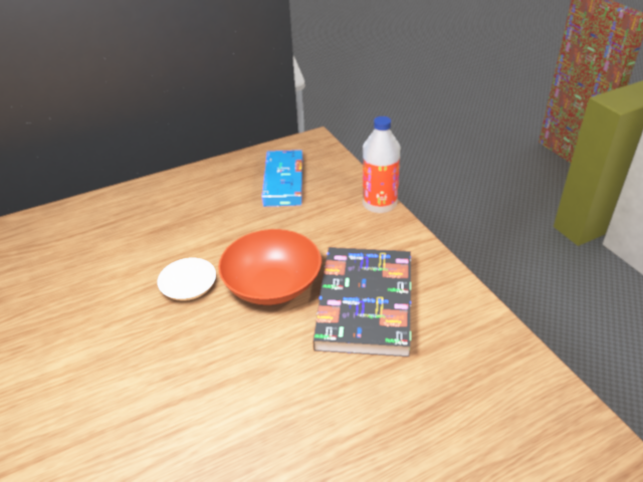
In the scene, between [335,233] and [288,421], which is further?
[335,233]

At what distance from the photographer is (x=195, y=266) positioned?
1.041 metres

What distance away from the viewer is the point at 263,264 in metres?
1.049

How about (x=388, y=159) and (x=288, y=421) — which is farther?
(x=388, y=159)

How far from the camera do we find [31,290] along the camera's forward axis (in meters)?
1.030

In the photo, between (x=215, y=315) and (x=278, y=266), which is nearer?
(x=215, y=315)

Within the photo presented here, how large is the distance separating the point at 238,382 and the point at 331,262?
26.2 cm

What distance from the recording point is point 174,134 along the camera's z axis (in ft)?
4.764

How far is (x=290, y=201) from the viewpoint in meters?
1.175

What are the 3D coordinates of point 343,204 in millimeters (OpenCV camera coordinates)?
(43, -72, 1181)

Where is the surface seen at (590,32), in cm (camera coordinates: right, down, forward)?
(104.4, -81.0, 228.1)

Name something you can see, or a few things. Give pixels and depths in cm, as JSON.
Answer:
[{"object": "box", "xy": [282, 179], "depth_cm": 120.9}, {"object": "book", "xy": [365, 302], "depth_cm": 94.5}, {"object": "bowl", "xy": [187, 279], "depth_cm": 103.0}]

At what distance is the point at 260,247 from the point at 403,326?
30.0 cm

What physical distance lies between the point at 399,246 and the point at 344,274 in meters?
0.142

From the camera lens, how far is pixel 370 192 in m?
1.133

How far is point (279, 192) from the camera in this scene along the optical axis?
1.175 m

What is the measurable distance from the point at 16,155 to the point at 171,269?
544 millimetres

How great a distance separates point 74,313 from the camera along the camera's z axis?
98.6cm
